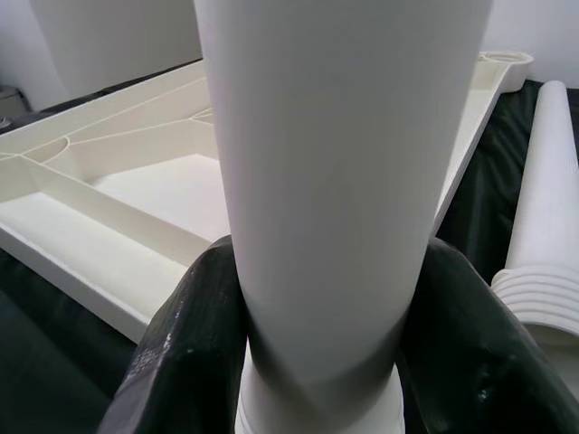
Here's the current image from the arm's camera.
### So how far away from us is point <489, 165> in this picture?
Point <489, 165> sits about 0.291 m away.

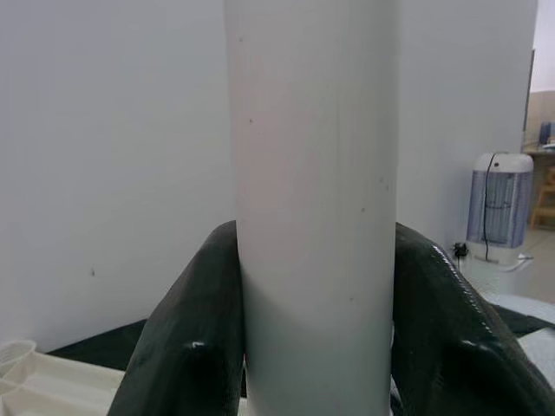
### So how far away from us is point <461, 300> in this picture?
Point <461, 300> sits about 0.060 m away.

